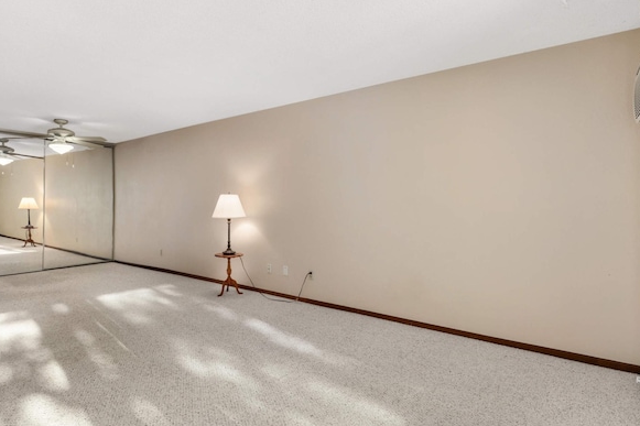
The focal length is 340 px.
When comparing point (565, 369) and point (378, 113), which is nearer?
point (565, 369)

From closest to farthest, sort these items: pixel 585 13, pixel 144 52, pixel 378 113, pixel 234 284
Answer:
pixel 585 13
pixel 144 52
pixel 378 113
pixel 234 284

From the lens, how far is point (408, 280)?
325 cm

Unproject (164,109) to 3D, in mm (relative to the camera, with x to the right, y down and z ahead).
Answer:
(-1953, -1301, 4270)

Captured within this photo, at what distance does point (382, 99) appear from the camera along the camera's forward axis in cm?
338

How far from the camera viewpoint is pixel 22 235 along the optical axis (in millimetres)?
5836

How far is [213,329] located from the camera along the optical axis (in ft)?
10.1

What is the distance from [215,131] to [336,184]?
7.28ft

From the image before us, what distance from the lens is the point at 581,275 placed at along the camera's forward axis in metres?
2.49

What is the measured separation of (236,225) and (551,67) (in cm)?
377

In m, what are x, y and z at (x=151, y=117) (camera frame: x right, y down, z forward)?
(-2.31, -1.31, 4.65)

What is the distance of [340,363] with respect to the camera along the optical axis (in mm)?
2429

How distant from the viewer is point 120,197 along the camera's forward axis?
640 cm

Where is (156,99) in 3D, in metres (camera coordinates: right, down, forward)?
(-1.86, -1.29, 3.86)

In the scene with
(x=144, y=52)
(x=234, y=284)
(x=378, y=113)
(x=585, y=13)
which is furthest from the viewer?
(x=234, y=284)

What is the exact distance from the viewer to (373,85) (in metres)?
3.42

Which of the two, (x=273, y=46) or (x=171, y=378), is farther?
(x=273, y=46)

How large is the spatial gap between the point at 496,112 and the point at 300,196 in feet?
7.04

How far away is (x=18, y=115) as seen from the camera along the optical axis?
4398mm

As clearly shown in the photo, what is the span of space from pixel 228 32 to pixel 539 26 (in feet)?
6.99

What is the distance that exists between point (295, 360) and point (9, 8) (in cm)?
290

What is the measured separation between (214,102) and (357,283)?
2657 millimetres
